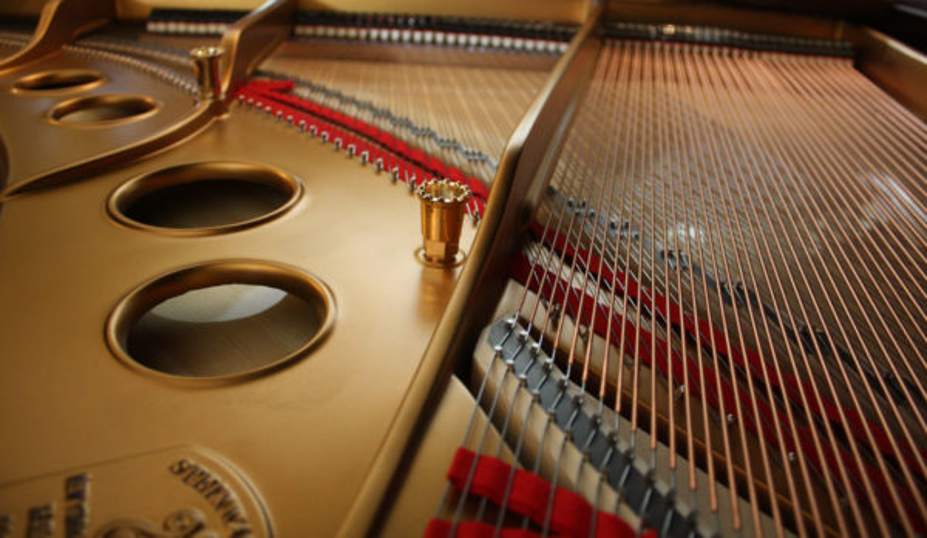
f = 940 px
> width of the red felt strip at (357, 135)? Measure in inches.
0.8 inches
> Estimate the distance between the camera and the gold bolt at (442, 218). Measure in inches.
18.2 inches
> The oval hole in plate at (221, 320) — how long is it? Measure in inches.
4.8 inches
> Longest side of the gold bolt at (442, 218) — how long? Measure in inches.
1.6 inches
